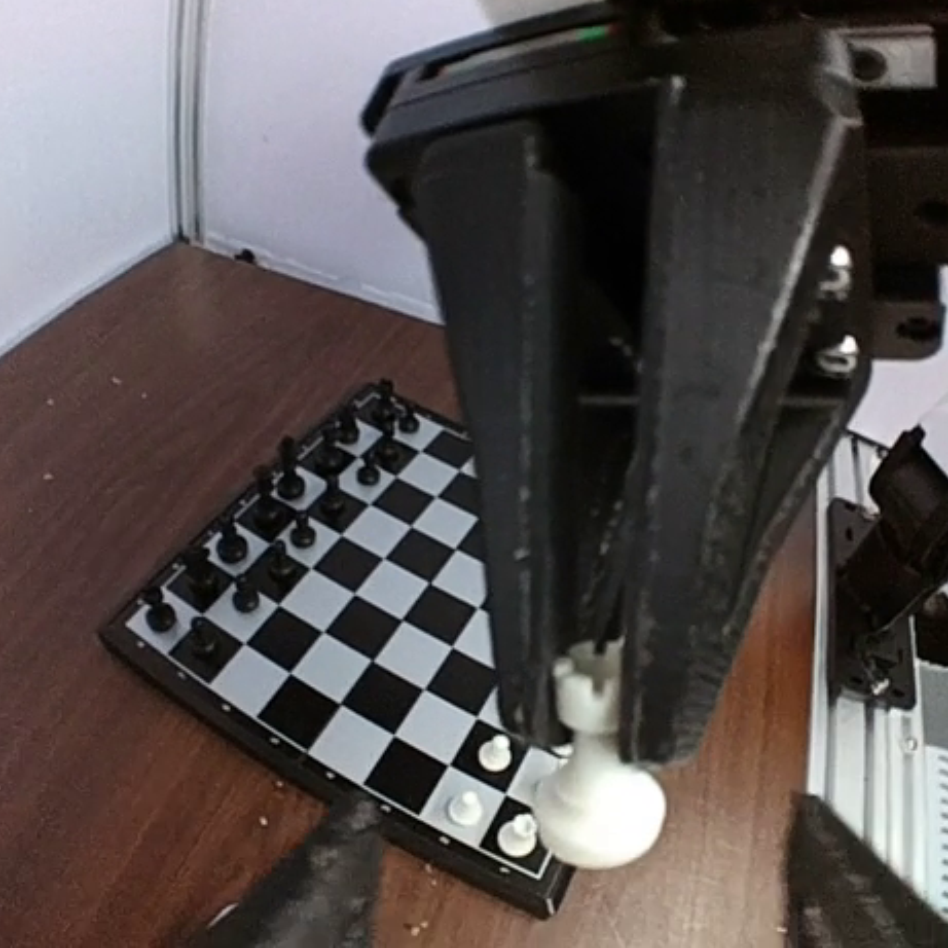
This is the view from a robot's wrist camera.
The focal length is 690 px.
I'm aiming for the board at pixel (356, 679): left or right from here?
left
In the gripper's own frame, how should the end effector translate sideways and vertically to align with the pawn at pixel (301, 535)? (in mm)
left by 169, then down by 107
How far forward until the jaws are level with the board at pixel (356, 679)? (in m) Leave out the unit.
0.201
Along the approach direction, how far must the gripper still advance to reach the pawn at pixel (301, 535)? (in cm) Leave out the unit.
27.5
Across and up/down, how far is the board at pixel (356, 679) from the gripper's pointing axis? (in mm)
left by 119, then down by 151
